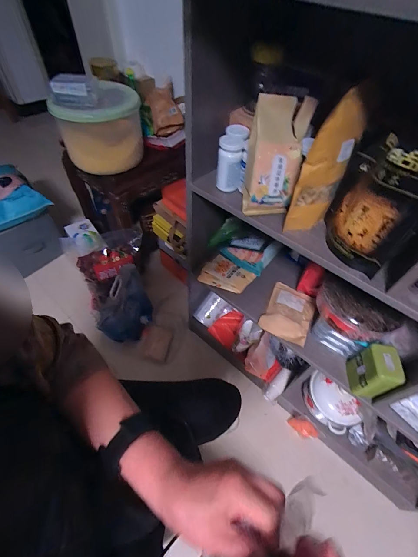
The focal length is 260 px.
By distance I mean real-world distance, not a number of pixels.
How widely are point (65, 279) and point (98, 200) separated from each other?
0.51 metres

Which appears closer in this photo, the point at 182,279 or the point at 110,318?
the point at 110,318

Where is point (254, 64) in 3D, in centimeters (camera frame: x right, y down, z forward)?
(9.2, -43.6, 53.7)

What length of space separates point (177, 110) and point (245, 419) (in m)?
1.15

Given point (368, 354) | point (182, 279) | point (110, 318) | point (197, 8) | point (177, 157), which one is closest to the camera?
point (197, 8)

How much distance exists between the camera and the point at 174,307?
125.9 cm

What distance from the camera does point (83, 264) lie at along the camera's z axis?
1.06 m

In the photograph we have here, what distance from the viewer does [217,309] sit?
105.7 centimetres

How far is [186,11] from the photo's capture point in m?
0.39

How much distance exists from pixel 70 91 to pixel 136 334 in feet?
2.79

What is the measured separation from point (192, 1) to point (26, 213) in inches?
42.37

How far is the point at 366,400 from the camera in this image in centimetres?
65.1

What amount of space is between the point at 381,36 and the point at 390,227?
28.8 centimetres

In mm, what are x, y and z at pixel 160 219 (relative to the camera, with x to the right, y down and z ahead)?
(-212, -262, 1170)

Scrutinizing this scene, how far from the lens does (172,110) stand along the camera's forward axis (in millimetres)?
929

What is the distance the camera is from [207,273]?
857 mm

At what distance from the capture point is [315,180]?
1.469 feet

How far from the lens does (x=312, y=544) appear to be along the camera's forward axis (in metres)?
0.23

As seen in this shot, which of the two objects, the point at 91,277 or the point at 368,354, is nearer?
the point at 368,354

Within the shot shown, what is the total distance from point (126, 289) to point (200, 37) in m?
0.81

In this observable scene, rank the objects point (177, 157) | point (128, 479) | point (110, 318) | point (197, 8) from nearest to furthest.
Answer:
point (128, 479) → point (197, 8) → point (110, 318) → point (177, 157)

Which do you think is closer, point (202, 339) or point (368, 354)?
point (368, 354)

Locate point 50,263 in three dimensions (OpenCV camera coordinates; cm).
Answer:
(-81.2, -7.9, 135.7)
